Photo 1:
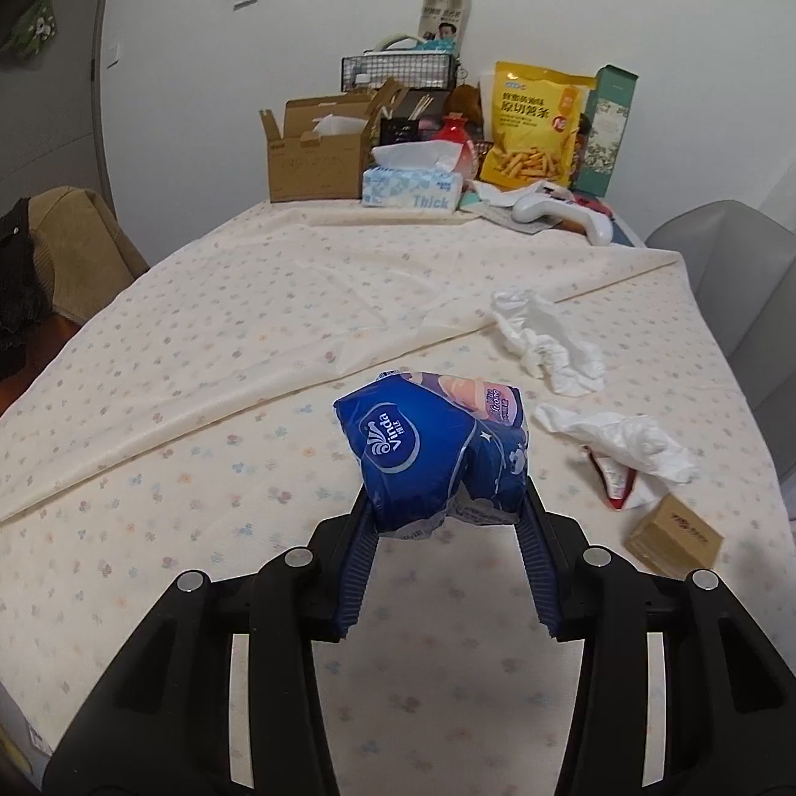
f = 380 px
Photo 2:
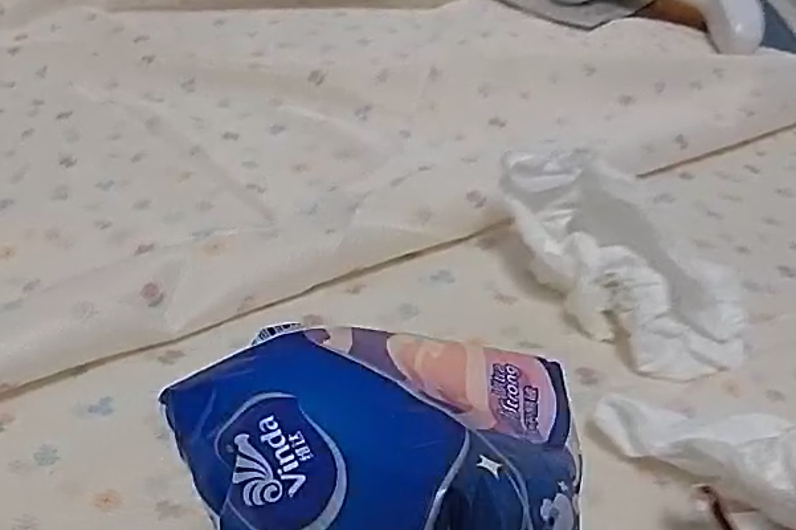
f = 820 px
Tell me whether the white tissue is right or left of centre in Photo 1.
right
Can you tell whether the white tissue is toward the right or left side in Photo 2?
right
